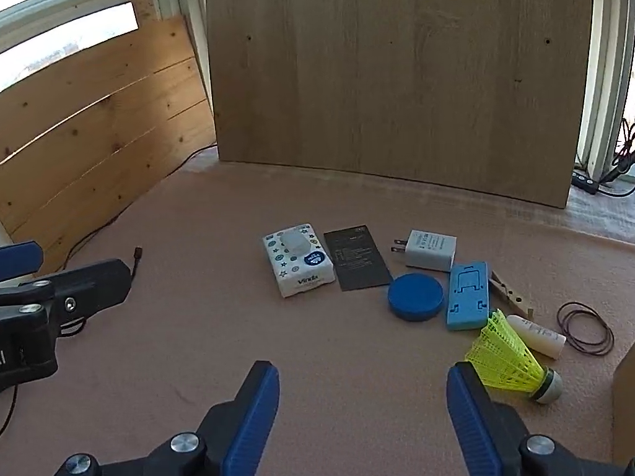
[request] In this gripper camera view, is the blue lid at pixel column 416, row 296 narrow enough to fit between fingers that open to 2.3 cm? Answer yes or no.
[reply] no
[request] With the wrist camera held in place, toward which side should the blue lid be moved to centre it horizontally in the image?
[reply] left
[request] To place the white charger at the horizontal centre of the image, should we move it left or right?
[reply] left
